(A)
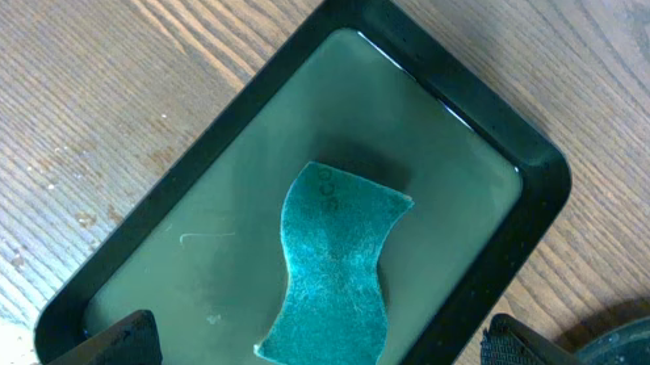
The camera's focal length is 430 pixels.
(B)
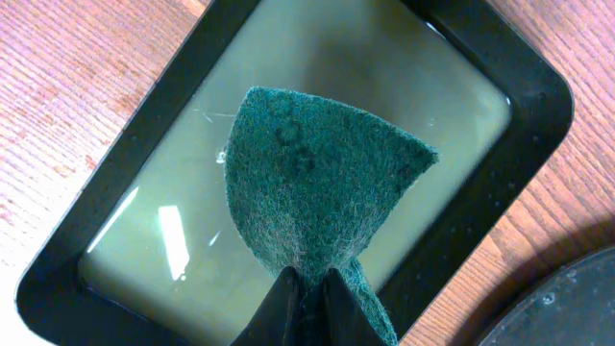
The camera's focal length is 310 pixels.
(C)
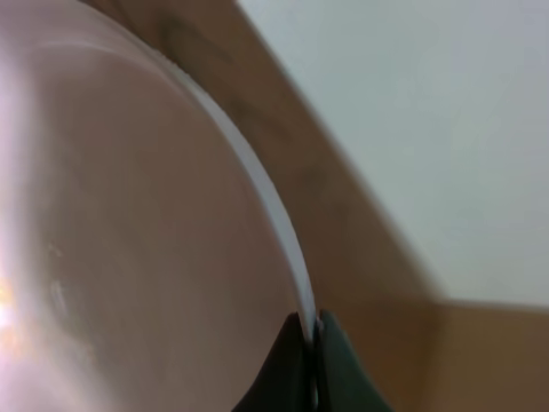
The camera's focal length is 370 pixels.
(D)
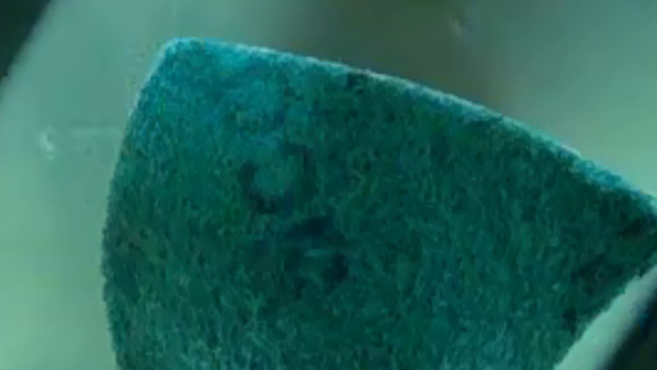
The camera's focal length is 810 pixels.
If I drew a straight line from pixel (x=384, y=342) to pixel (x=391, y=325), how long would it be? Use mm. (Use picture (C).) 35 millimetres
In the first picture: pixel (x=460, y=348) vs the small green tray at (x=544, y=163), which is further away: The small green tray at (x=544, y=163)
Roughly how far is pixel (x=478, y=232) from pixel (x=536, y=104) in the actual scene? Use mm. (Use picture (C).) 278 millimetres
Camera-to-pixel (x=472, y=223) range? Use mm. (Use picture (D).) 87 millimetres
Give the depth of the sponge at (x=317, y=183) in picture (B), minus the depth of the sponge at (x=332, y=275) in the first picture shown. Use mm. -152 millimetres
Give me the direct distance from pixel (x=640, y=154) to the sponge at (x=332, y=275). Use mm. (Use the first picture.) 251 millimetres
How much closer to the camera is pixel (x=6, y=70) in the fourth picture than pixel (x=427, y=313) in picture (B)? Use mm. 35 millimetres
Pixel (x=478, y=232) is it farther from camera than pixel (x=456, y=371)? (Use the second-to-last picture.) No
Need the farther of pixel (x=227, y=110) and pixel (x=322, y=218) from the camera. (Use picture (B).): Pixel (x=227, y=110)
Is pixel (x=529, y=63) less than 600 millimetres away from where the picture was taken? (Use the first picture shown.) Yes
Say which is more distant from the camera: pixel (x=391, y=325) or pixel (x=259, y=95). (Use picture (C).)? Pixel (x=391, y=325)
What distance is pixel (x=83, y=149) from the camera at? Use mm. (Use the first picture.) 256 millimetres
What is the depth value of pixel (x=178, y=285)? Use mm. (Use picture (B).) 200 millimetres
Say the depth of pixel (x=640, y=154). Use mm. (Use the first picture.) 314 millimetres
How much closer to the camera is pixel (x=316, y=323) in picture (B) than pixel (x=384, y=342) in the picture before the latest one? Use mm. 520 millimetres
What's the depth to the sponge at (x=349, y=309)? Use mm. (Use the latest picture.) 83 millimetres
